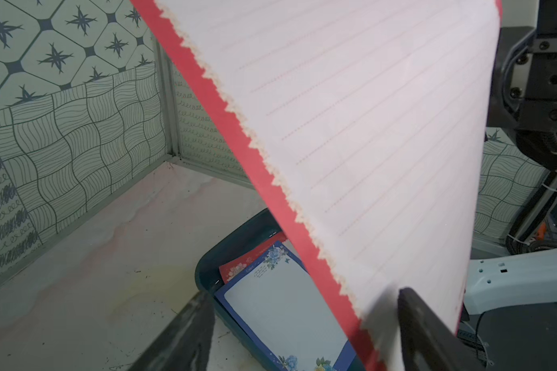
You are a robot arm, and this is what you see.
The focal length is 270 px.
Q1. Please tell me the depth of the red-bordered stationery paper @ 325,27 as seen from the camera.
A1. 9.4 cm, roughly.

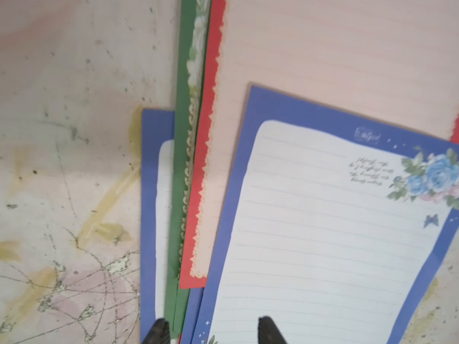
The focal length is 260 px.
Q2. Please tell me the depth of the blue-bordered stationery paper @ 352,193 as seen from the camera.
A2. 17.0 cm, roughly.

